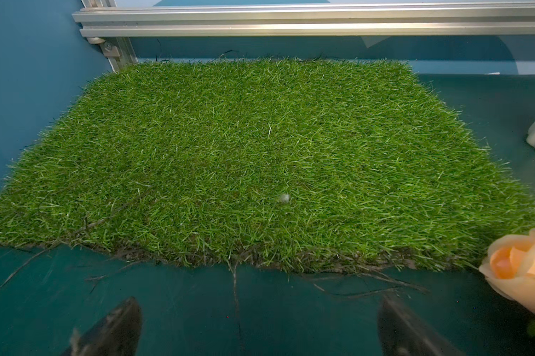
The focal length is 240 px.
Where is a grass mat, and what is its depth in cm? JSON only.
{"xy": [253, 154], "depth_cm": 23.2}
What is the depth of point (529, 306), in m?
0.133
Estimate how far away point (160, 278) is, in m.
0.170
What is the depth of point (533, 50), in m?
0.324
